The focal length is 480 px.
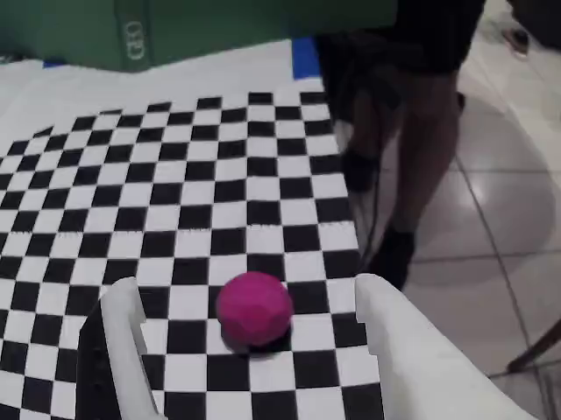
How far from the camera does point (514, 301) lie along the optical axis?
0.93 meters

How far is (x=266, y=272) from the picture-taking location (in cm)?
24.5

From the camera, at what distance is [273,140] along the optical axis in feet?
1.06

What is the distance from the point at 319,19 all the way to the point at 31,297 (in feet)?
1.18

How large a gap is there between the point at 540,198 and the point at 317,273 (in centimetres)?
102.9

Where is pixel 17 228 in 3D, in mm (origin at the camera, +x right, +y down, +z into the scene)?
(-192, 15, 252)

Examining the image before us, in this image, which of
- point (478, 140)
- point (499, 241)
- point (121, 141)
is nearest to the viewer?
point (121, 141)

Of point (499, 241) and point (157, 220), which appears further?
point (499, 241)

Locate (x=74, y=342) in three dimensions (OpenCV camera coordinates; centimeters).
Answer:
(-12.2, 6.9, 20.5)

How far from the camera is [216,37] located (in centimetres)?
40.2

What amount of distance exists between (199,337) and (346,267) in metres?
0.08

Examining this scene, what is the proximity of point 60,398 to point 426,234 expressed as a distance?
95.4 cm

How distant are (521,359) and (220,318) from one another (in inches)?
30.44

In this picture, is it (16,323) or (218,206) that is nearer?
(16,323)

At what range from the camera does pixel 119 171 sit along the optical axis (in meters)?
0.29

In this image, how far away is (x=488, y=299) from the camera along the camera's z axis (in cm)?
93.7

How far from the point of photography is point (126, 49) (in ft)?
1.20

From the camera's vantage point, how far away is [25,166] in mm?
293

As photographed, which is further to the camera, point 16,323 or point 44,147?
point 44,147

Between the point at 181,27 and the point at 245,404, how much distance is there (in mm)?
317

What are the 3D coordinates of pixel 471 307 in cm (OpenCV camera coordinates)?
(31.9, 20.8, 92.1)

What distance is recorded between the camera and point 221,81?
0.38 metres

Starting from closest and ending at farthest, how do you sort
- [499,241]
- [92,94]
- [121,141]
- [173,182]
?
[173,182] < [121,141] < [92,94] < [499,241]
